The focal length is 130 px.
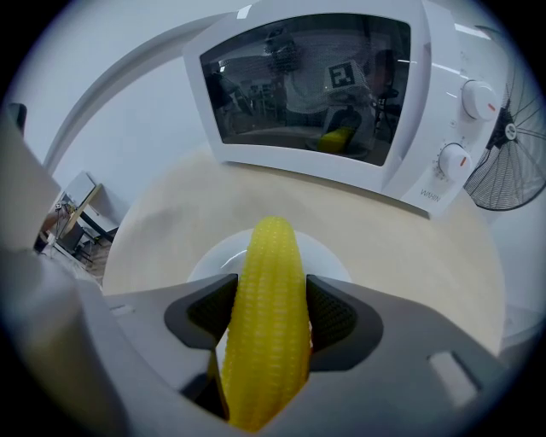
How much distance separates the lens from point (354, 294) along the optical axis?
2.10 inches

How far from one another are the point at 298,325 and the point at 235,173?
0.821ft

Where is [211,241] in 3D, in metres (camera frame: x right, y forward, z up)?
(-0.078, 0.148, -0.034)

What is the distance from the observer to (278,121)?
159 millimetres

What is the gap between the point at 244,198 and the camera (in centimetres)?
19.3

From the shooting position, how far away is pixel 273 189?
19.8 centimetres

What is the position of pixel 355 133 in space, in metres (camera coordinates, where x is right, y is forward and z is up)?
(0.097, 0.124, 0.096)

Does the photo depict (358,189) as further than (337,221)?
Yes

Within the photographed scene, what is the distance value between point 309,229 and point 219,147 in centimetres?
23.8

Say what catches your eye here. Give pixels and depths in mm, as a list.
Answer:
- corn cob [268, 324]: 59 mm
- small white plate [332, 257]: 112 mm

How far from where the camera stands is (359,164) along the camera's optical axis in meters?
0.143

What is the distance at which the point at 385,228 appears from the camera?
134mm

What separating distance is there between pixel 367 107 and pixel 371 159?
0.203 feet

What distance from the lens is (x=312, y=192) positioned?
18.6cm

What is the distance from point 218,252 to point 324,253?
0.108 m

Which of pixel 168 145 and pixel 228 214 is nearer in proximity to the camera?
pixel 228 214

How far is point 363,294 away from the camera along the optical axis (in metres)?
0.053

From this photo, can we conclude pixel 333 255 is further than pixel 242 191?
No
